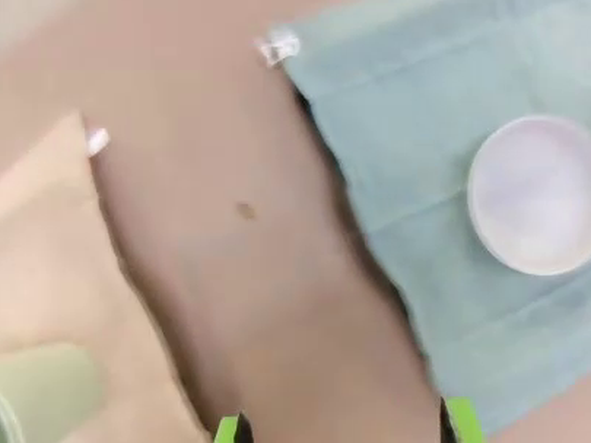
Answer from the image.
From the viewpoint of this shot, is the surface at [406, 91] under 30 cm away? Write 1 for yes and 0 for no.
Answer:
0
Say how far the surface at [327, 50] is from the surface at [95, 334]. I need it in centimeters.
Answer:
They're about 29.2 cm apart.
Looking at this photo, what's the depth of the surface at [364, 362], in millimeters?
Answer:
I'd estimate 422 mm.
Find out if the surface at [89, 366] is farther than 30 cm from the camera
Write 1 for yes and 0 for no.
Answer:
1
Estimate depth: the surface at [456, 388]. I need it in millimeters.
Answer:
417 mm, roughly.
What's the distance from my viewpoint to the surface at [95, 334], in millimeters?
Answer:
Its depth is about 389 mm.
